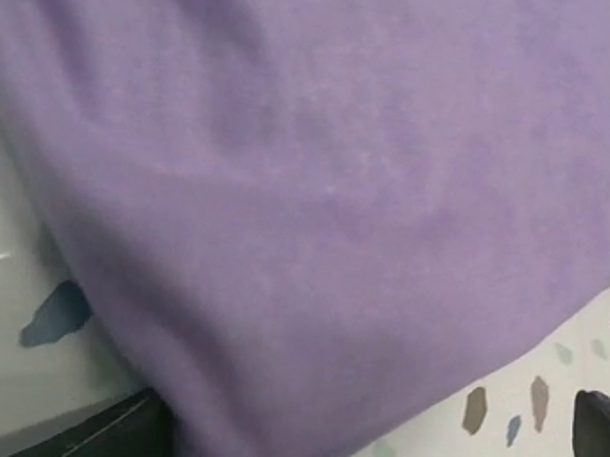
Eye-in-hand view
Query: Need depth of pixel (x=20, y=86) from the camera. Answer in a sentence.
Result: The depth of pixel (x=20, y=86) is 5.3 in.
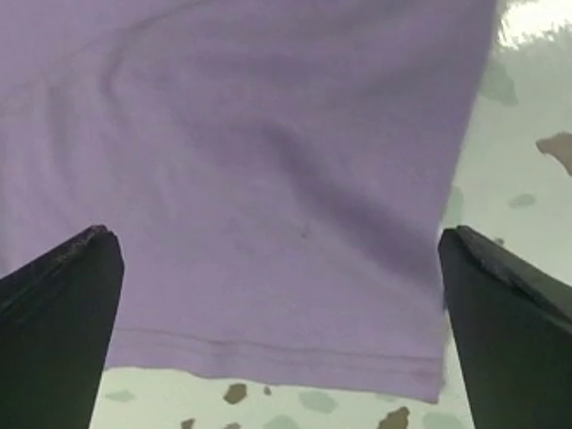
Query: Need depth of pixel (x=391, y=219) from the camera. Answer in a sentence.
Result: The depth of pixel (x=391, y=219) is 9.5 in.
